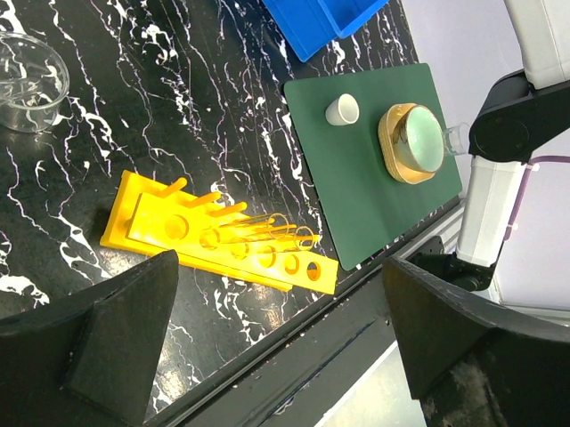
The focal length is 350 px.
Q: What's the depth of the spot at pixel (341, 388) in this frame? Roughly is fine.
A: roughly 50 cm
Q: What's the depth of the spot at pixel (526, 330) in this frame? Roughly is fine.
A: roughly 7 cm
Q: What's the depth of the spot at pixel (70, 28) in this frame? Roughly is fine.
A: roughly 34 cm
Q: What's the depth of the spot at pixel (222, 67) in this frame? Roughly is fine.
A: roughly 44 cm
Q: What's the depth of the spot at pixel (468, 20) in this frame? Roughly is fine.
A: roughly 71 cm
Q: What's the depth of the spot at pixel (457, 52) in this frame? Roughly is fine.
A: roughly 74 cm
Q: Let me know the depth of the spot at pixel (552, 149). Roughly is fine.
A: roughly 69 cm
